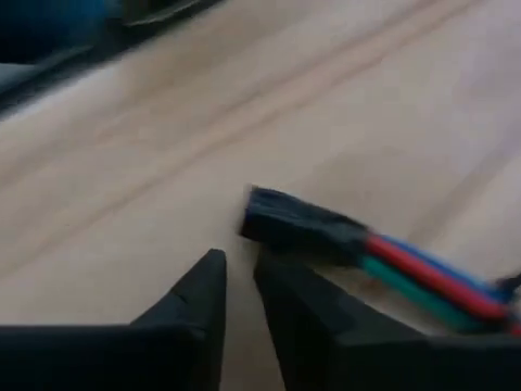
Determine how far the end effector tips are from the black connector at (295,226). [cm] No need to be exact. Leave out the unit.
2
